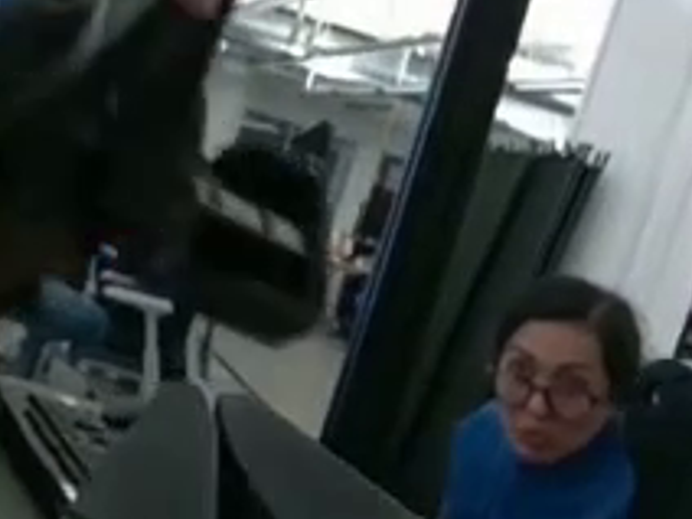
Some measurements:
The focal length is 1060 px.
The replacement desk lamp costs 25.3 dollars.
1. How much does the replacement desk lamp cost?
The replacement desk lamp costs 25.3 dollars.
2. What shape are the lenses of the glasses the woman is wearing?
Roughly round
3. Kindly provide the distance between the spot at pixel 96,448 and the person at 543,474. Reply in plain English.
0.57m
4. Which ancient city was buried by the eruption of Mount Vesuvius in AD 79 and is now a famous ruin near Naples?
The city was Pompeii.
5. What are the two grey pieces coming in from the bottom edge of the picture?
They are the fingers of the gripper.
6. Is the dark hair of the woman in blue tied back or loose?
Tied
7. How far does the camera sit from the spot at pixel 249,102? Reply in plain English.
Its depth is about 5.05m.
